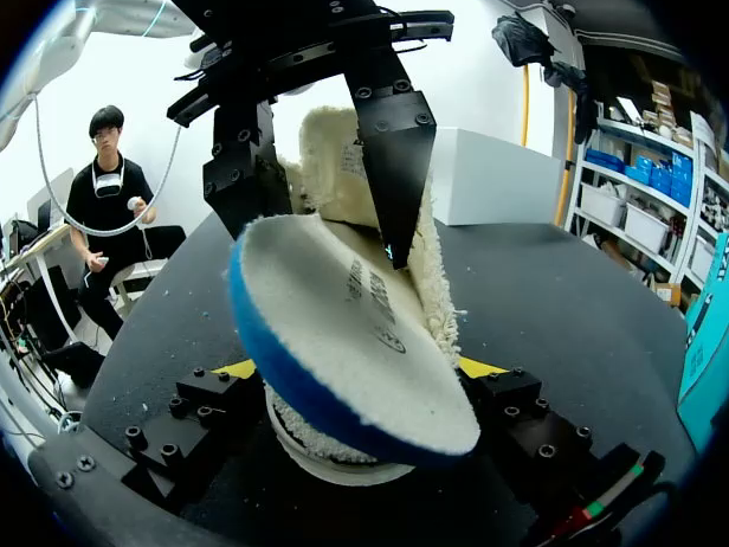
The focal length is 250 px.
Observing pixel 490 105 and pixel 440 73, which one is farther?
pixel 490 105

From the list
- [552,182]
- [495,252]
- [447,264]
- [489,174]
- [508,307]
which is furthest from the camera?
[552,182]

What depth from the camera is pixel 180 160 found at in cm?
104.9

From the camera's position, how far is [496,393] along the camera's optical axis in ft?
0.224

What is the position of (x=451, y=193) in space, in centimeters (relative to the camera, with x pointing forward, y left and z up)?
(31.9, -12.1, 11.0)

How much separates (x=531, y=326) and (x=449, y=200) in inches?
8.79

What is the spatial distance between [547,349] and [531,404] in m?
0.095

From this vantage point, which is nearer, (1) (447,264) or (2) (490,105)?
(1) (447,264)

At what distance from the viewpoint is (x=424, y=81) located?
1.177m

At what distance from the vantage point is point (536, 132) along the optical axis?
4.548 ft

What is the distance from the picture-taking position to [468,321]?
163 millimetres

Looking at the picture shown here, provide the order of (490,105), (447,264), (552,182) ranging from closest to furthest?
(447,264)
(552,182)
(490,105)

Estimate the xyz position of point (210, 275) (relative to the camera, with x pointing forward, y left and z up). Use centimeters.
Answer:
(20.4, 14.5, -0.2)

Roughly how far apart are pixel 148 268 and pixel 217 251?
67.89 inches

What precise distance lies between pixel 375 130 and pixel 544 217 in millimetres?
485

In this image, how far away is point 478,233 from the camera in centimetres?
31.9

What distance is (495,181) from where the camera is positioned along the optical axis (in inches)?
12.83

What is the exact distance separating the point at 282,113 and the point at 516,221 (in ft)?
4.239

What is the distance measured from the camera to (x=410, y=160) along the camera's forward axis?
0.287 ft

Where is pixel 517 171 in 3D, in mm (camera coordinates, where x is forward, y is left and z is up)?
(327, -251, 166)

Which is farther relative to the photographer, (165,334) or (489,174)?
(489,174)

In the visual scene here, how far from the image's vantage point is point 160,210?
1.168 metres

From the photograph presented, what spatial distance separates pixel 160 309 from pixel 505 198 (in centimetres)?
46.9
